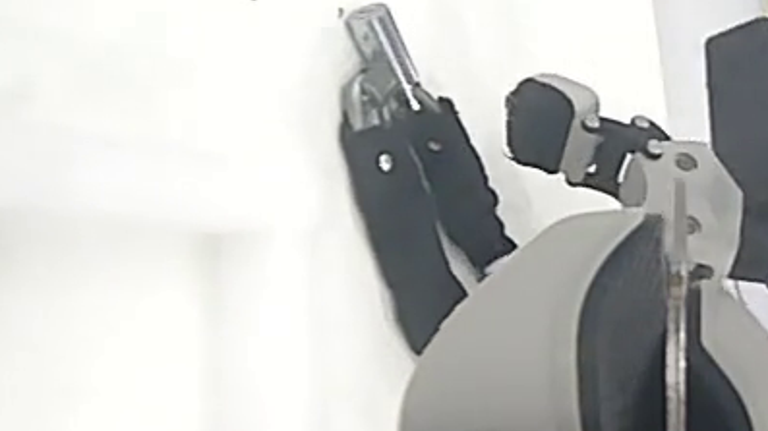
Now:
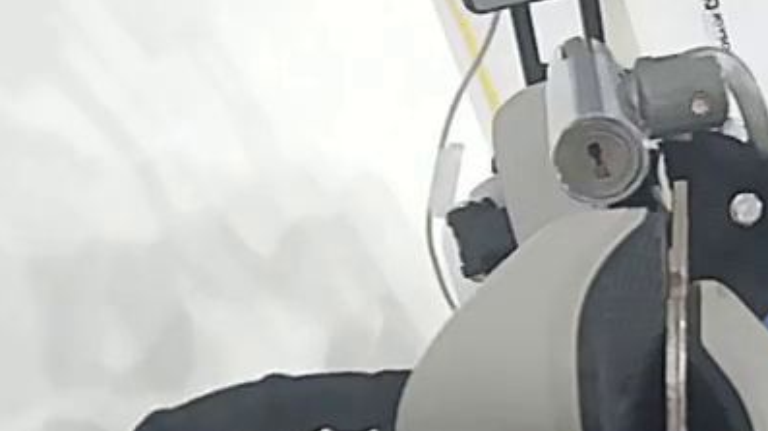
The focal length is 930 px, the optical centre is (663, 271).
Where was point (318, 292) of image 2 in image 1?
hidden
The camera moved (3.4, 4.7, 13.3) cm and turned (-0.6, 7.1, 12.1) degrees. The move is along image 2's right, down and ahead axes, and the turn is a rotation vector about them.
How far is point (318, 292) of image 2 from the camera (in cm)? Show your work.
Same point in image 1: hidden, so can't triangulate
Depth ≈ 44.5 cm
